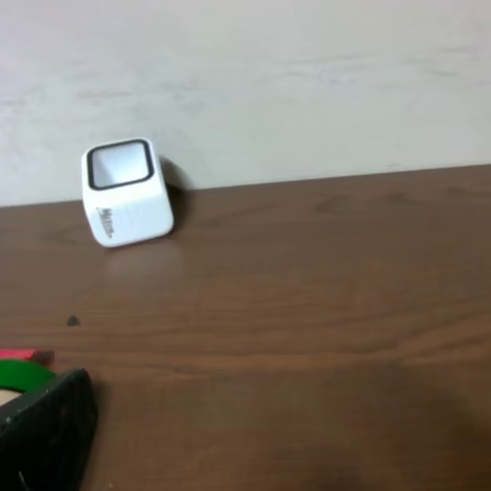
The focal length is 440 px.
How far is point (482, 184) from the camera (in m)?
0.54
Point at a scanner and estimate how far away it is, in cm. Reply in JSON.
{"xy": [127, 191], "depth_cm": 47.2}
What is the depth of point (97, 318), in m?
0.39
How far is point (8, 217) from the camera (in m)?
0.59
